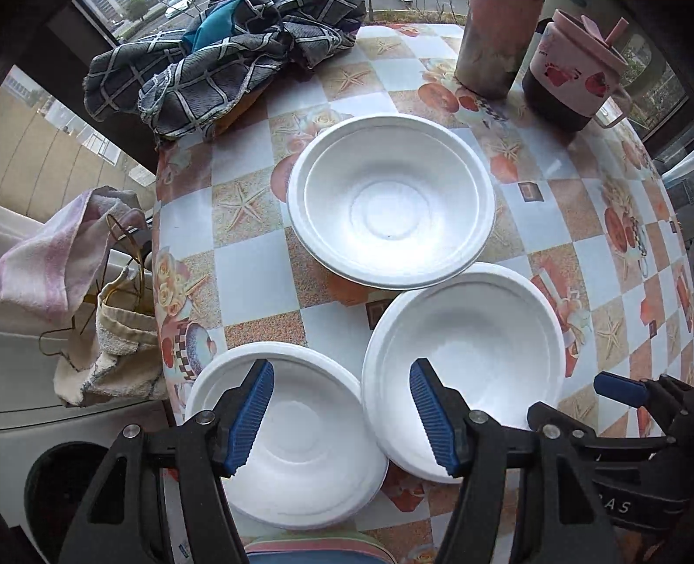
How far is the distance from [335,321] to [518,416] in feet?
0.49

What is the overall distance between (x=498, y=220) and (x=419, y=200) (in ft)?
0.23

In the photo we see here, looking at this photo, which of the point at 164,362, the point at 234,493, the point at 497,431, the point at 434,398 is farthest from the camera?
the point at 164,362

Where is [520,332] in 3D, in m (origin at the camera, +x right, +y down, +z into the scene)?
(0.121, 0.033, 0.156)

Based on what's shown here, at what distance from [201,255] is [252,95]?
0.547 ft

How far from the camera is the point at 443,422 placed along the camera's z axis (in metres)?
0.07

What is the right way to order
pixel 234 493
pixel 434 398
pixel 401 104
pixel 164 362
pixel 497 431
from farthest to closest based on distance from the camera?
pixel 401 104
pixel 164 362
pixel 234 493
pixel 434 398
pixel 497 431

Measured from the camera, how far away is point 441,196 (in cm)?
19.1

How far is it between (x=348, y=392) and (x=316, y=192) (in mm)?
129

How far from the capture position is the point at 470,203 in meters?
0.16

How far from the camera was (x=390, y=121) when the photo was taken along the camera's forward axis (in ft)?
0.56

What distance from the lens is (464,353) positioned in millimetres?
176

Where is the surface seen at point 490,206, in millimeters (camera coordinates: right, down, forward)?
(90, -48, 146)

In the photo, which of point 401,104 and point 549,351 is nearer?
point 549,351

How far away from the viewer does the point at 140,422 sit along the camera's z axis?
546 millimetres

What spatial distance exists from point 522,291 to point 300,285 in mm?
152

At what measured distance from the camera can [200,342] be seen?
0.19 m

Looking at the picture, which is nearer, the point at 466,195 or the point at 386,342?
the point at 386,342

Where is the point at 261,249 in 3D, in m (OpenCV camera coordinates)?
(-0.067, -0.026, 0.204)

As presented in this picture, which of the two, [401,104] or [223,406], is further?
[401,104]

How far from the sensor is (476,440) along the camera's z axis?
6.1cm

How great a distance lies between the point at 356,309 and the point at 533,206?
184 millimetres

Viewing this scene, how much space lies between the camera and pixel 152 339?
0.901 feet
